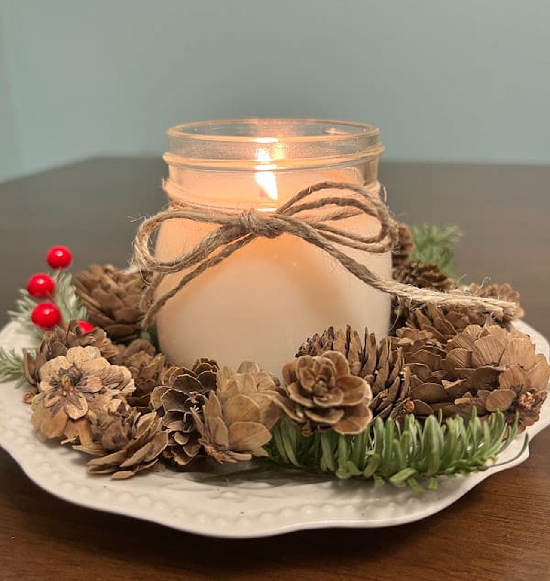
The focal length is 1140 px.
* **Euclidean distance the twine bow near (294, 225) to the large pine cone near (482, 375):** 74 millimetres
* **the large pine cone near (482, 375) distance from viewpoint:** 349 millimetres
* **the pine cone near (368, 366) z distance from camera:** 343 millimetres
* **the green pine sprig near (398, 449) distance to camera:** 322 millimetres
* **the twine bow near (294, 225) camera distance:** 356 millimetres
